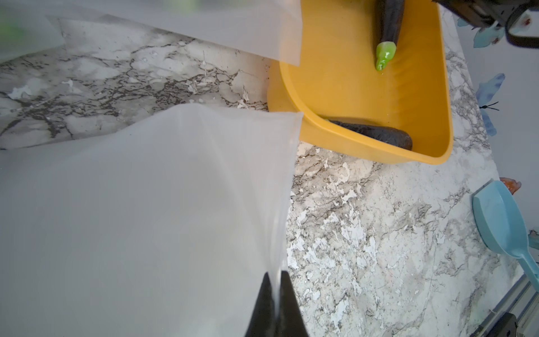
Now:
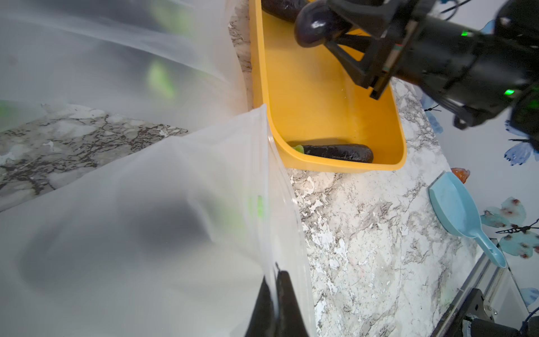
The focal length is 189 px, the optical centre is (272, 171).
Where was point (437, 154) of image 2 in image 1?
[487, 158]
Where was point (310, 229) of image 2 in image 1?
[340, 221]
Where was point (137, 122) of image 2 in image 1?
[165, 72]
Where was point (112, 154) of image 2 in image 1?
[135, 104]
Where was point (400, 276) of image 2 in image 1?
[430, 287]
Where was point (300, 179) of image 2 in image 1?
[335, 164]
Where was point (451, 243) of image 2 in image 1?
[489, 260]
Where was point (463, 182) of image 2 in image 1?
[512, 194]
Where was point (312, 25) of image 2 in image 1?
moved
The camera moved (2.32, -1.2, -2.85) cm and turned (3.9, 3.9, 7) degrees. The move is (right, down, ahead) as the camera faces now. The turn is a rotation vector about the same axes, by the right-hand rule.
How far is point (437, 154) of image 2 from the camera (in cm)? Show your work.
In image 1: (487, 158)
Lens distortion: small
Without the rotation = (487, 158) rotated by (-3.9, -3.9, -7) degrees = (456, 148)
Disparity in x = 456 - 437 = 19 px
Pixels from centre = 456 - 272 = 184 px
Depth = (focal length · move right - pixels from centre · move ahead) / disparity = (189 · 2.32 - 184 · (-2.85)) / 19 = (438.48 - (-524.4)) / 19 = 962.88 / 19 = 50.7 cm
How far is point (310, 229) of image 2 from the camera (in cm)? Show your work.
In image 1: (340, 221)
Lens distortion: small
Without the rotation = (340, 221) rotated by (-3.9, -3.9, -7) degrees = (333, 226)
Disparity in x = 333 - 310 = 23 px
Pixels from centre = 333 - 272 = 61 px
Depth = (focal length · move right - pixels from centre · move ahead) / disparity = (189 · 2.32 - 61 · (-2.85)) / 23 = (438.48 - (-173.85)) / 23 = 612.33 / 23 = 26.6 cm
